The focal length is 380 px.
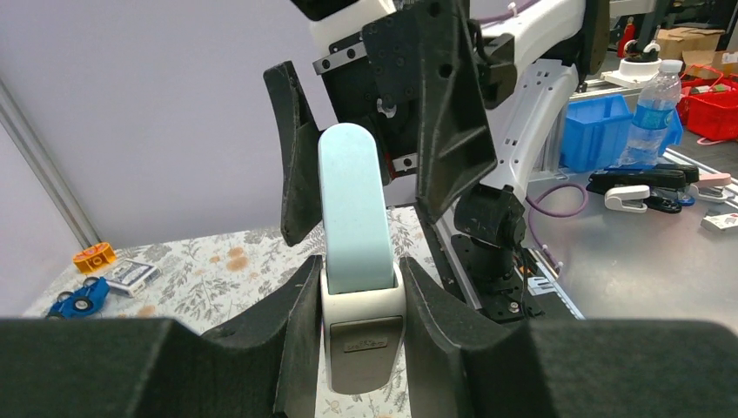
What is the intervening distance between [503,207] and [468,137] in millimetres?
286

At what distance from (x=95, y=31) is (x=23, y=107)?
206 millimetres

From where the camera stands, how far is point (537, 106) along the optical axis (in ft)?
1.576

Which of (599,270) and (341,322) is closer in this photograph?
(341,322)

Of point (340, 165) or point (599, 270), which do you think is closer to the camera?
point (340, 165)

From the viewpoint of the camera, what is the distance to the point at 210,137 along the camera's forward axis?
2.423 feet

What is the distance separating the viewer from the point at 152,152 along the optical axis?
29.13 inches

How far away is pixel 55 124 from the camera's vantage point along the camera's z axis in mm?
693

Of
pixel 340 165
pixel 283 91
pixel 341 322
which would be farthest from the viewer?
pixel 283 91

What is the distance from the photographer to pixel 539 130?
1.575 feet

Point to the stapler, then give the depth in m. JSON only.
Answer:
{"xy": [355, 218], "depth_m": 0.128}

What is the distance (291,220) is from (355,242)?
104mm

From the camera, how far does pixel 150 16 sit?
62.6 cm

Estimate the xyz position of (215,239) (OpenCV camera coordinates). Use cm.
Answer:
(-31.6, 5.3, 76.0)

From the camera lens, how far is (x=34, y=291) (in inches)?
26.34

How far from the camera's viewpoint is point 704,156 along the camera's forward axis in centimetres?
238.6

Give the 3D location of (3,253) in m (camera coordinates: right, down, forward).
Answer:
(-0.620, 0.069, 0.625)

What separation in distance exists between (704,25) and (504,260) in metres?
4.519
